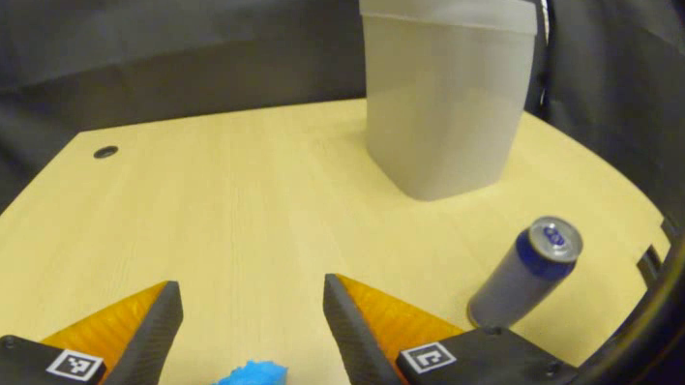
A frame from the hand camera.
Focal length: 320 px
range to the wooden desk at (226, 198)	410 millimeters
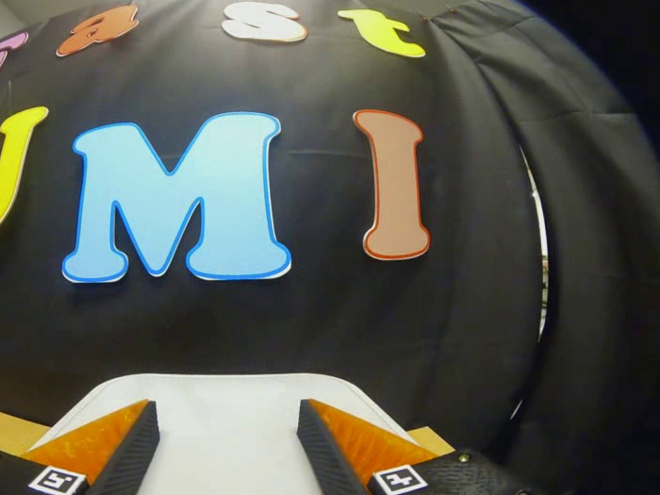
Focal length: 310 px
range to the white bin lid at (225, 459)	114 millimeters
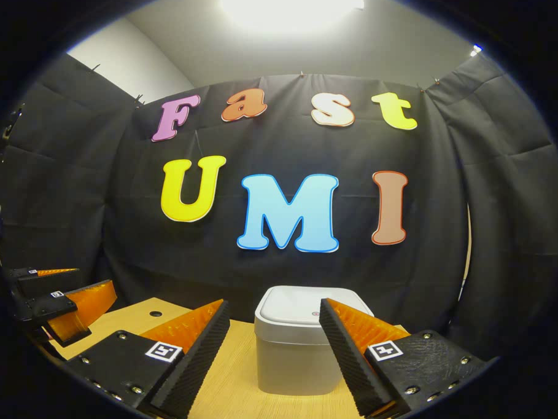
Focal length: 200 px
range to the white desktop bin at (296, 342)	210 millimeters
